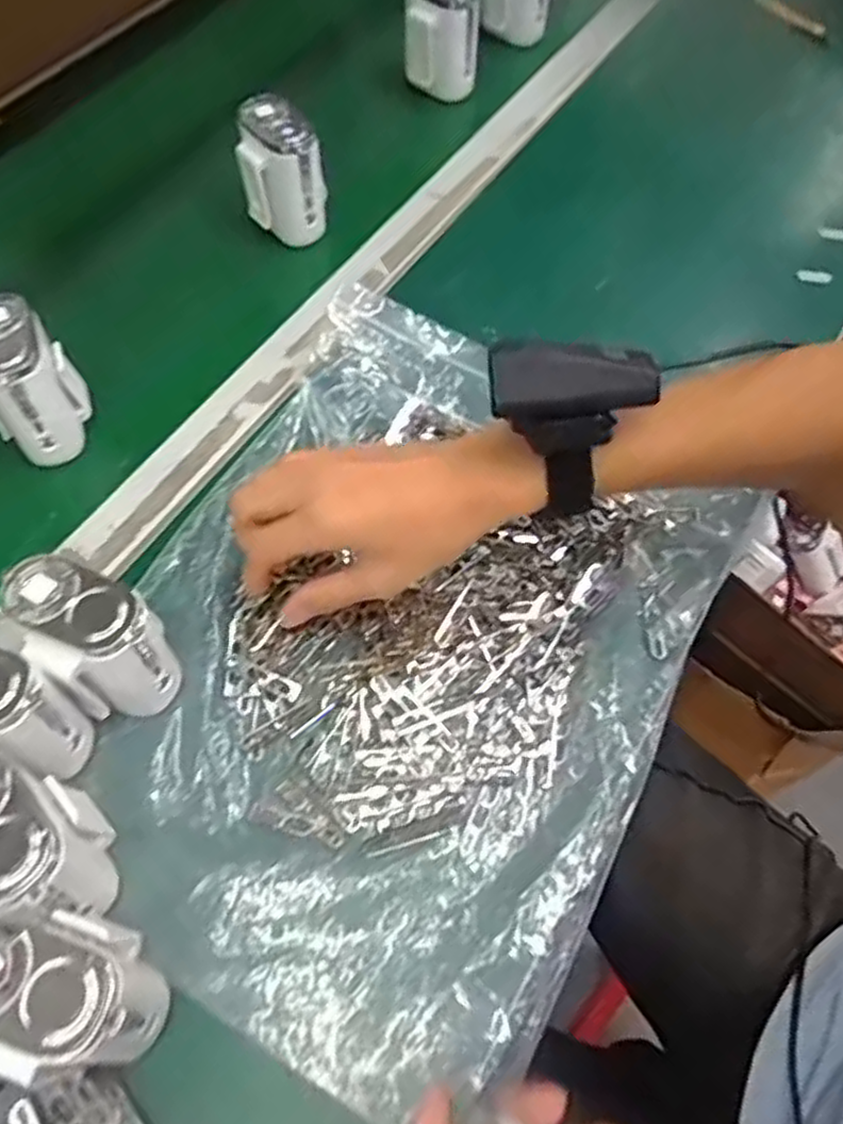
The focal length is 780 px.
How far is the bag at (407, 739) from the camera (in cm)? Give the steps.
Endpoints: (748, 492), (390, 1123)
Actual size ~ 38.8 cm
Apparent size = sqrt((748 - 390)**2 + (1123 - 492)**2) = 725 px
Depth = focal length * actual size / apparent size = 780 * 38.8 / 725 = 41.7 cm
